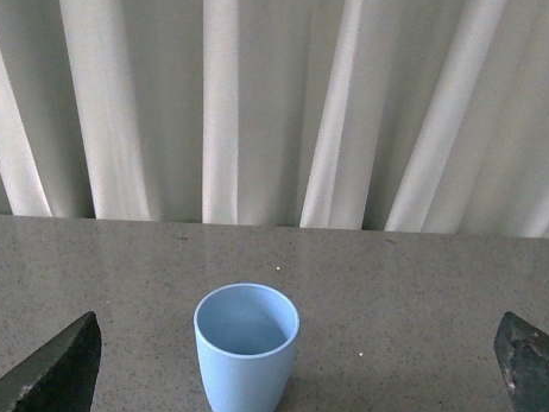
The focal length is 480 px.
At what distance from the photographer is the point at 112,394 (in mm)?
401

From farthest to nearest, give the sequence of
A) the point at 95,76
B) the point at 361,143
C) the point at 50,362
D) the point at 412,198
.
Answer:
the point at 412,198
the point at 361,143
the point at 95,76
the point at 50,362

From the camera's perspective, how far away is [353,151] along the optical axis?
591 mm

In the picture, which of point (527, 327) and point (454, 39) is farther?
point (454, 39)

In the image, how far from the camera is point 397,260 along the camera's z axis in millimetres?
606

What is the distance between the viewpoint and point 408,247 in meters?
0.635

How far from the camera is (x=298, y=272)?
1.885 ft

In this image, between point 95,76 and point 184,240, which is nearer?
point 95,76

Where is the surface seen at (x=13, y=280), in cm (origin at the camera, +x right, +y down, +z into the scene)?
(-30.4, 8.7, 53.1)

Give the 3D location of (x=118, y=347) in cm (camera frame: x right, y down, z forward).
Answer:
(-15.3, 13.8, 44.9)

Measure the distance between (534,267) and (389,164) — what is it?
0.729 feet

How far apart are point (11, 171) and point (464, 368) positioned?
0.594m

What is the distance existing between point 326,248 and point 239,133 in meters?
0.186

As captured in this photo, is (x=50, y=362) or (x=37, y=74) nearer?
(x=50, y=362)

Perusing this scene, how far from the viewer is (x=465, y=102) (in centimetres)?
55.6

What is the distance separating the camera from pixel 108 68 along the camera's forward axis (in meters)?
0.532

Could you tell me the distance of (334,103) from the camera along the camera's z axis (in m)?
0.554

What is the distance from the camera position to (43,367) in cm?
7.6

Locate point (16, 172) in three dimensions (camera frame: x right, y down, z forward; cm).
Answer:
(-34.5, -4.5, 61.6)

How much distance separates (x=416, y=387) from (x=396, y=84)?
0.342 metres

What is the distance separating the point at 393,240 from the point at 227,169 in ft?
0.798

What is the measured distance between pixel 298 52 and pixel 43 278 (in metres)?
0.396

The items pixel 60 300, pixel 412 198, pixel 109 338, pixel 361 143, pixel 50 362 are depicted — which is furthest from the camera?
pixel 412 198
